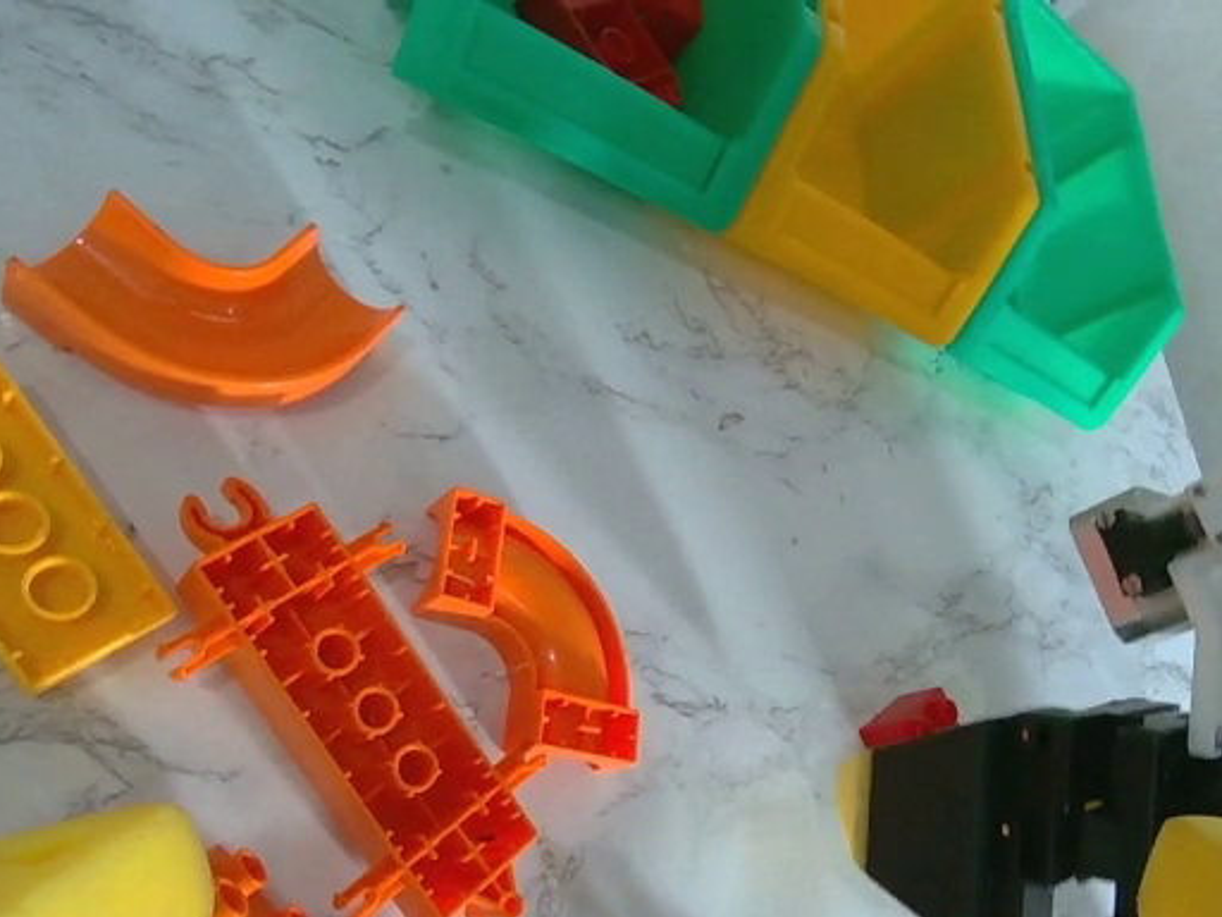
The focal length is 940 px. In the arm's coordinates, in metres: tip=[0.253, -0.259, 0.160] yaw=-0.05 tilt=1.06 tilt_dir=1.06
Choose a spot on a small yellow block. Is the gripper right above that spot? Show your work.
Small yellow block: at (29, 550)
Spot straight below the gripper: (273, 895)
Gap right in the picture ~ -0.058 m
Gap up in the picture ~ 0.064 m
Picture right, in the arm's axes = (cos(yaw), sin(yaw)) = (cos(-0.05), sin(-0.05)) = (0.999, -0.050)
Picture up, in the arm's axes = (-sin(yaw), cos(yaw)) = (0.050, 0.999)
Move = gap right * picture right + gap up * picture up = -0.058 * (0.999, -0.050) + 0.064 * (0.050, 0.999) = (-0.055, 0.067) m
Goal = tip + move = (0.253, -0.259) + (-0.055, 0.067) = (0.198, -0.192) m
Distance to move = sqrt((-0.055)**2 + 0.067**2) = 0.087 m
Lined up (within 0.02 m)? 0.087 >= 0.02, so no
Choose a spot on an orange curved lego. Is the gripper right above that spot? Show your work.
Orange curved lego: at (187, 328)
Spot straight below the gripper: (273, 895)
Gap right in the picture ~ -0.040 m
Gap up in the picture ~ 0.125 m
Picture right, in the arm's axes = (cos(yaw), sin(yaw)) = (cos(-0.05), sin(-0.05)) = (0.999, -0.050)
Picture up, in the arm's axes = (-sin(yaw), cos(yaw)) = (0.050, 0.999)
Move = gap right * picture right + gap up * picture up = -0.040 * (0.999, -0.050) + 0.125 * (0.050, 0.999) = (-0.034, 0.127) m
Goal = tip + move = (0.253, -0.259) + (-0.034, 0.127) = (0.219, -0.132) m
Distance to move = sqrt((-0.034)**2 + 0.127**2) = 0.131 m
Lined up (within 0.02 m)? 0.131 >= 0.02, so no
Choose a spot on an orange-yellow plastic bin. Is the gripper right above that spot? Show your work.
Orange-yellow plastic bin: at (893, 197)
Spot straight below the gripper: (273, 895)
Gap right in the picture ~ 0.222 m
Gap up in the picture ~ 0.308 m
Picture right, in the arm's axes = (cos(yaw), sin(yaw)) = (cos(-0.05), sin(-0.05)) = (0.999, -0.050)
Picture up, in the arm's axes = (-sin(yaw), cos(yaw)) = (0.050, 0.999)
Move = gap right * picture right + gap up * picture up = 0.222 * (0.999, -0.050) + 0.308 * (0.050, 0.999) = (0.237, 0.297) m
Goal = tip + move = (0.253, -0.259) + (0.237, 0.297) = (0.490, 0.038) m
Distance to move = sqrt(0.237**2 + 0.297**2) = 0.380 m
Lined up (within 0.02 m)? 0.380 >= 0.02, so no
